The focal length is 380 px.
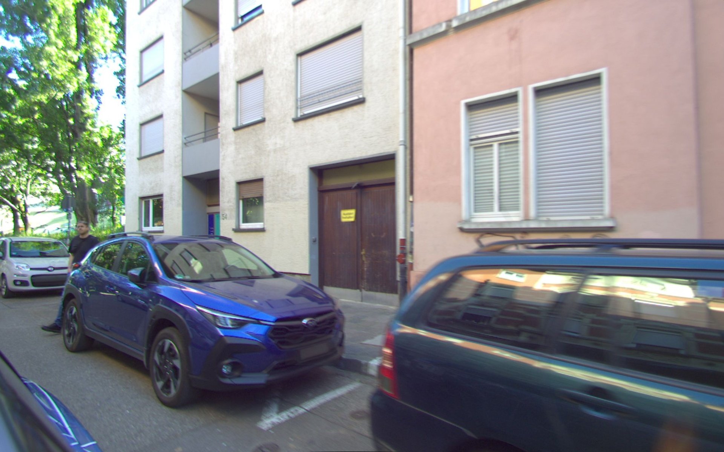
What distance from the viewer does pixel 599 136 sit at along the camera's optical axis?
5073 mm

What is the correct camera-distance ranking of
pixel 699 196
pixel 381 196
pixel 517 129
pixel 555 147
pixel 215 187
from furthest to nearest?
1. pixel 215 187
2. pixel 381 196
3. pixel 517 129
4. pixel 555 147
5. pixel 699 196

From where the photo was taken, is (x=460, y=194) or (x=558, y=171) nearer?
(x=558, y=171)

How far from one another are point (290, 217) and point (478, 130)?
4.79 metres

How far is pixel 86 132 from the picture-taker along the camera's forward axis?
66.5ft

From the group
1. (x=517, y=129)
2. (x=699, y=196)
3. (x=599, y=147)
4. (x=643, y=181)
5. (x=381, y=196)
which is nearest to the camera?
(x=699, y=196)

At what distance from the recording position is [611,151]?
4861mm

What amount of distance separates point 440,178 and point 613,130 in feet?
8.08

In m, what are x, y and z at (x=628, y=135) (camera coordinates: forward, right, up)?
(4.75, 3.44, 1.09)

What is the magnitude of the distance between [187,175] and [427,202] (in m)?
9.14

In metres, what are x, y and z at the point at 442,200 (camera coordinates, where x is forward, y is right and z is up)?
(6.30, 1.45, 0.39)

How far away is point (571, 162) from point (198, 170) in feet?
33.6

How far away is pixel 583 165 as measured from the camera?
5.18 meters

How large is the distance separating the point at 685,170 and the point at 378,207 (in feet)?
15.8

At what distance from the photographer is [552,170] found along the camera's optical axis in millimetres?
5402

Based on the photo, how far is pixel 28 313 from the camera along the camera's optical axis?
24.2 ft

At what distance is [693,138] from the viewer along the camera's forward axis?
14.4 feet

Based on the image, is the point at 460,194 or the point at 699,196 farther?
the point at 460,194

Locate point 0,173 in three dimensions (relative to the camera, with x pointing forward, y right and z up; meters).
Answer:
(29.94, -28.29, 4.00)

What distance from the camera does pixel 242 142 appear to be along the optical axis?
33.8 ft

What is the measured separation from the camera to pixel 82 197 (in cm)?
2233

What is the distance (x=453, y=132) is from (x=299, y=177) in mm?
3917

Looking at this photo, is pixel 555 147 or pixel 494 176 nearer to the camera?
pixel 555 147
